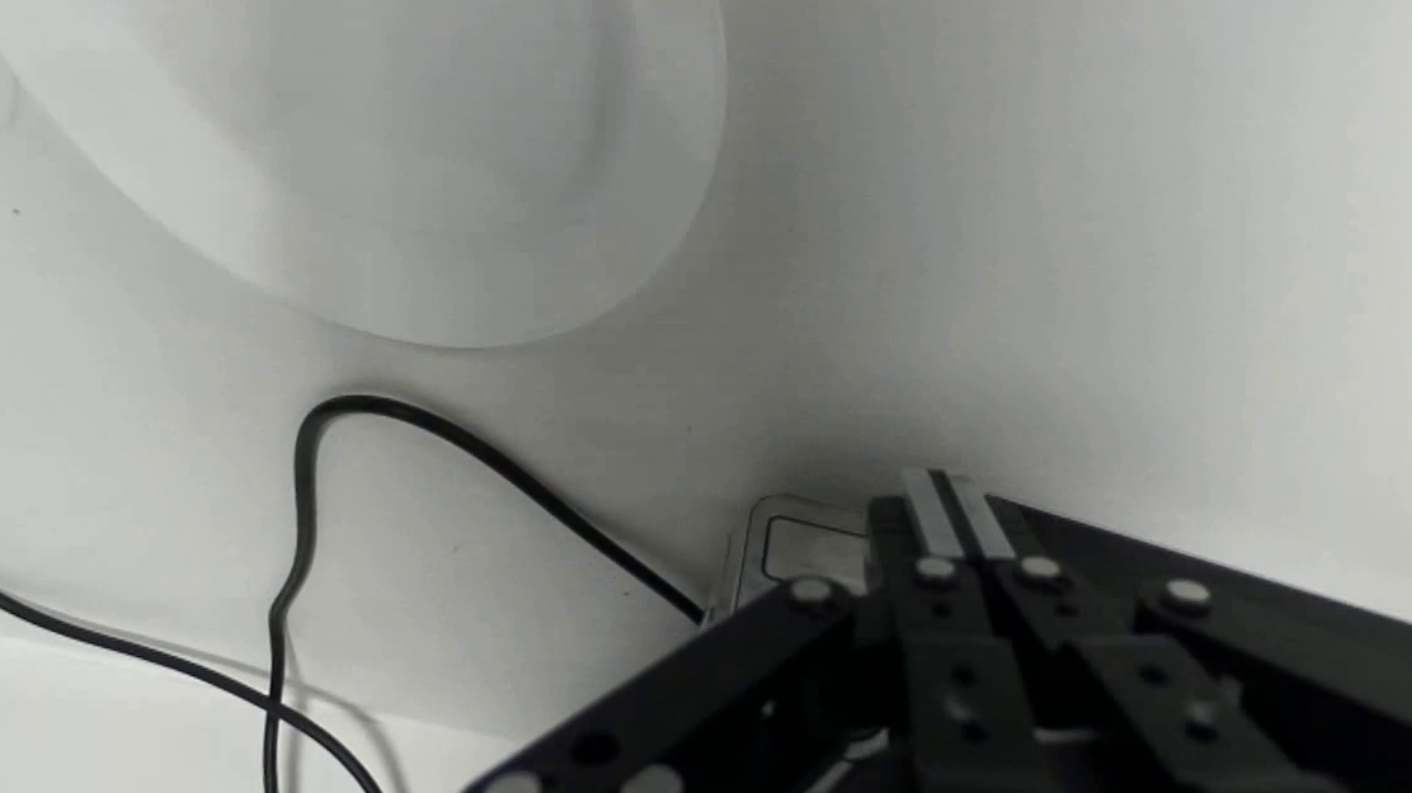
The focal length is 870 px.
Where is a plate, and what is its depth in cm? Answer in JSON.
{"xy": [474, 267], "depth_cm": 27.2}
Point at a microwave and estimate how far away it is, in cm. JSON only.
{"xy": [813, 548], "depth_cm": 30.6}
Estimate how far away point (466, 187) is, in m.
0.26
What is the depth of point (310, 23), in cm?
22.6
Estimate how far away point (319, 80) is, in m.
0.24
